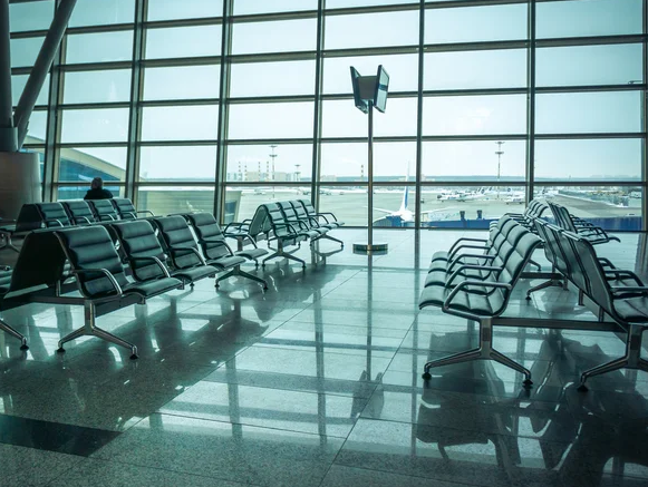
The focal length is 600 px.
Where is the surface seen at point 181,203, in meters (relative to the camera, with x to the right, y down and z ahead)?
(-3.10, -0.87, 13.06)

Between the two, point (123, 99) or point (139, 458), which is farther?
point (123, 99)

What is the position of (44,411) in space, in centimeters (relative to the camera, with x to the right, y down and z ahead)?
(-126, 76, 271)

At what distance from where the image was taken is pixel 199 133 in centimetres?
1254

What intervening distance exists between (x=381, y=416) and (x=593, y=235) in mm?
6486

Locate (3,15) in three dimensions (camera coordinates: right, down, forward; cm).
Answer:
(-560, -400, 1053)

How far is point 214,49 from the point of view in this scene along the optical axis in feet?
41.1

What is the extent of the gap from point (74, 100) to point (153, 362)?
1133 cm

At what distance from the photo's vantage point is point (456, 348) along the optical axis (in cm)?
375

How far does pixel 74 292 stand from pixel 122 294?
1.64 meters

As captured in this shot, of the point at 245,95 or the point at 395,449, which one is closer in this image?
the point at 395,449

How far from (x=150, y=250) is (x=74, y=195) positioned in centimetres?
1005

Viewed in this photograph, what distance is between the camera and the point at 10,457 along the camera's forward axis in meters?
2.24

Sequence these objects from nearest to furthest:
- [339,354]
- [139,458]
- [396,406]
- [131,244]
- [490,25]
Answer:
[139,458] → [396,406] → [339,354] → [131,244] → [490,25]

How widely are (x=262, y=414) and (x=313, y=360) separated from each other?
0.85 m

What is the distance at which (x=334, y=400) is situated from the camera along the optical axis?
2871 mm

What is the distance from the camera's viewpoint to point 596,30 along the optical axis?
36.6 feet

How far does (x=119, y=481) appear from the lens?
2071mm

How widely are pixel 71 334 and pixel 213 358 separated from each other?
0.92 m

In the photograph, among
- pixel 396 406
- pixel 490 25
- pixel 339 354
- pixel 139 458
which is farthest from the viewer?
pixel 490 25

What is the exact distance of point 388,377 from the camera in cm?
322

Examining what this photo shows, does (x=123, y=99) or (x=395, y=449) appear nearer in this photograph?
(x=395, y=449)

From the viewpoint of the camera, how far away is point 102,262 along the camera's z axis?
13.0 ft
